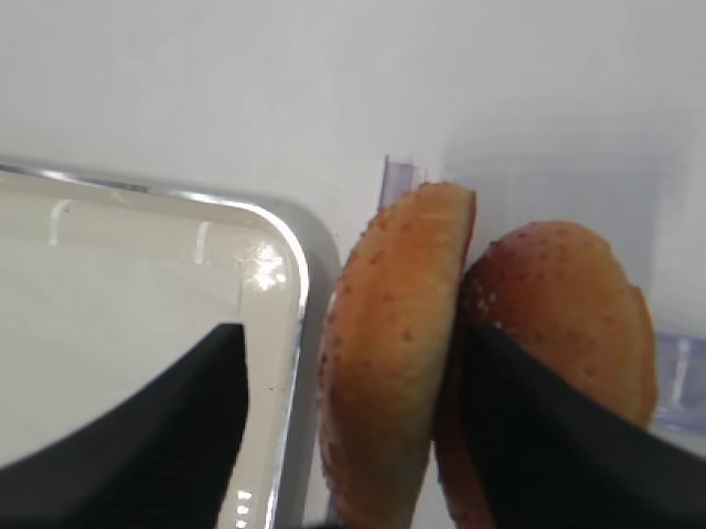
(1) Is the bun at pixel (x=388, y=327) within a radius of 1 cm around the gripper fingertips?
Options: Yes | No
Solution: No
